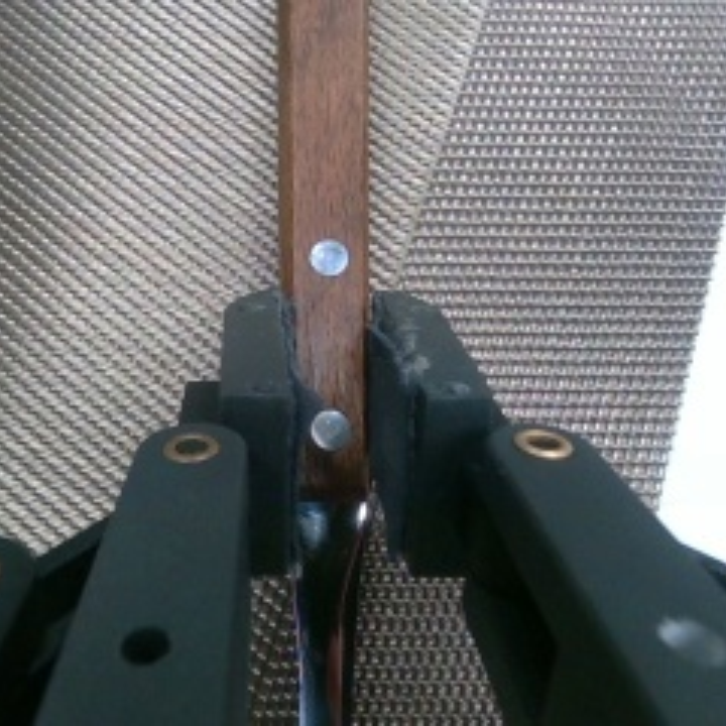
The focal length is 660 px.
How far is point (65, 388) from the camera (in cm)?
11.3
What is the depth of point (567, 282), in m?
0.117
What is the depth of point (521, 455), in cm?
7.1
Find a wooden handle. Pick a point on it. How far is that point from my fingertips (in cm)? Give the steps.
Where the fingertips would meet: pixel (332, 401), depth ≈ 11.2 cm
Wooden handle: pixel (337, 370), depth ≈ 9.5 cm
Ahead = object depth - fingertip depth = 9.5 - 11.2 = -1.7 cm
Right of the fingertips ≈ -0.1 cm
Down from the fingertips ≈ -0.5 cm
Straight-line distance = √(ahead² + right² + down²) = √((-1.7)² + (-0.1)² + (-0.5)²) = 1.8 cm
